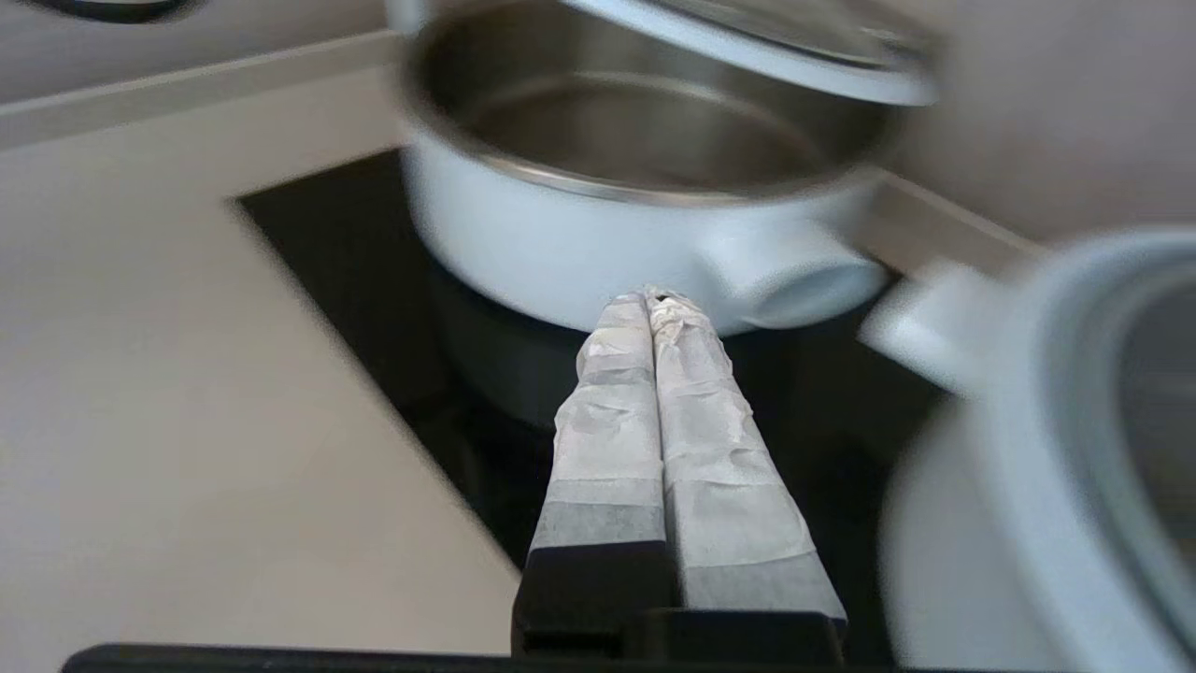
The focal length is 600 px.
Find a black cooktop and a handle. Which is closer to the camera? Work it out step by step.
Black cooktop: at (467, 363), depth: about 36.1 cm
Handle: at (795, 279), depth: about 29.4 cm
Compare the depths: 29.4 < 36.1
Closer: handle
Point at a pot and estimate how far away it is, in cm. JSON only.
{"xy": [712, 155], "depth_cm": 51.4}
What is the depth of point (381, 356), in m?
0.36
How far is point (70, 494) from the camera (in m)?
0.29
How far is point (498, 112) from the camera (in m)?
0.51
